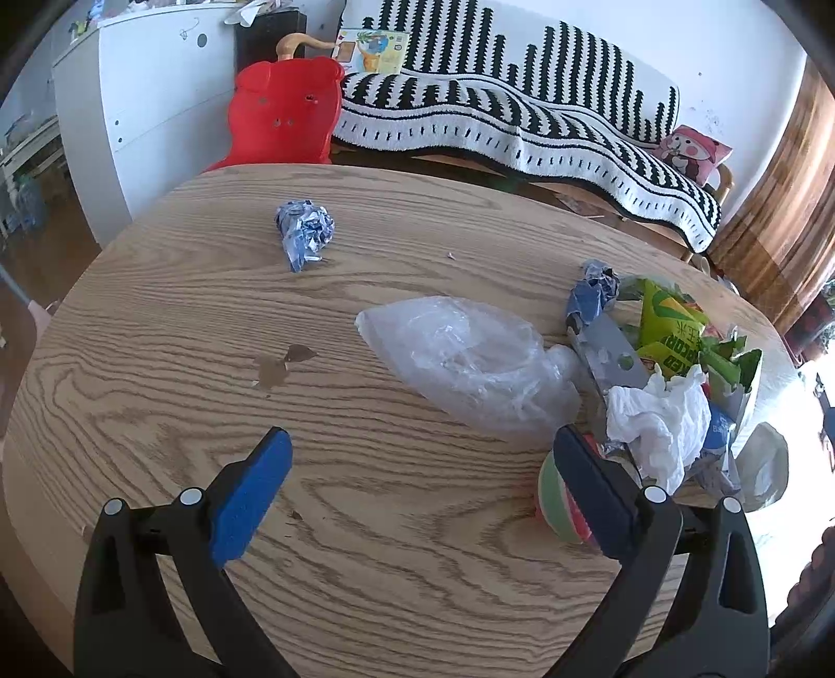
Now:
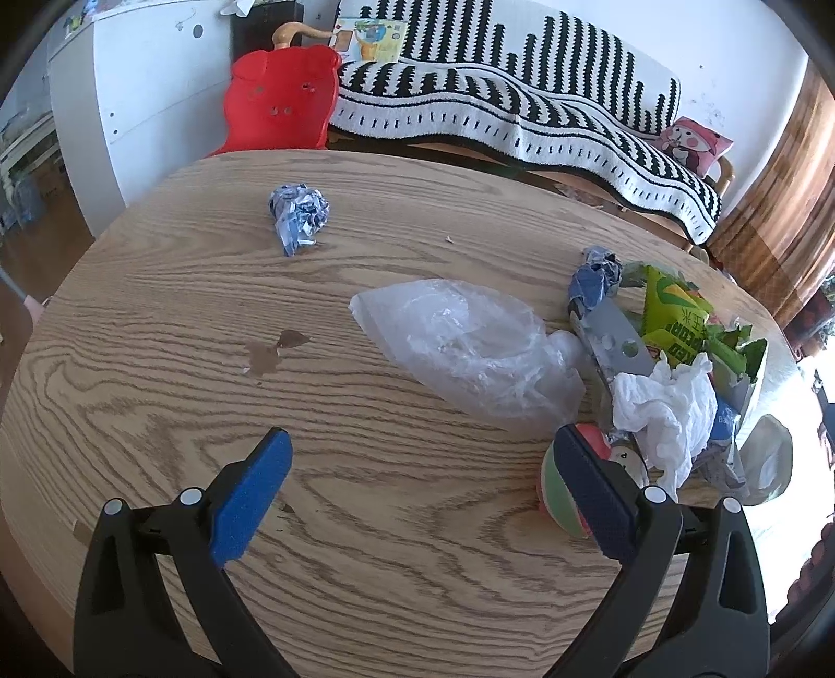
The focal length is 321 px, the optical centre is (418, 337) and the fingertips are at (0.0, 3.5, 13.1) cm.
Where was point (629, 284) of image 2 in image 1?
[626, 297]
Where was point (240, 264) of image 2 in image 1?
[248, 279]
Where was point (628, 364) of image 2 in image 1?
[623, 376]
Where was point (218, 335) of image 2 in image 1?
[228, 349]
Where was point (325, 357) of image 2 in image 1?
[333, 371]
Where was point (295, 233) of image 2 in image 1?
[302, 249]
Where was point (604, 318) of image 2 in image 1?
[600, 332]
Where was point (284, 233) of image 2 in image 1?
[291, 249]
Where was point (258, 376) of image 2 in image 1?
[267, 389]
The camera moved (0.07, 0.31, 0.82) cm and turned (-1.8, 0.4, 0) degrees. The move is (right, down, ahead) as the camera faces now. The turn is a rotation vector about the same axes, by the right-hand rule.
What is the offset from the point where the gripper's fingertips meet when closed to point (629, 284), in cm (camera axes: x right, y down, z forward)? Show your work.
In image 1: (626, 297)
Lens distortion: too large to triangulate
Estimated depth ≈ 23.2 cm
Right of the camera ≈ 18.3 cm
Down from the camera ≈ -4.6 cm
From the fingertips = (right, down, depth) − fingertips = (18.3, -4.6, 23.2) − (0.0, 3.5, 13.1) = (18.3, -8.1, 10.1) cm
Between the fingers? no
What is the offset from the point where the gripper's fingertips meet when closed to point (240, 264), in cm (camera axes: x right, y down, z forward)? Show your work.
In image 1: (248, 279)
Lens distortion: too large to triangulate
Estimated depth ≈ 20.8 cm
Right of the camera ≈ -13.2 cm
Down from the camera ≈ -5.5 cm
From the fingertips = (right, down, depth) − fingertips = (-13.2, -5.5, 20.8) − (0.0, 3.5, 13.1) = (-13.2, -9.0, 7.7) cm
Between the fingers? no
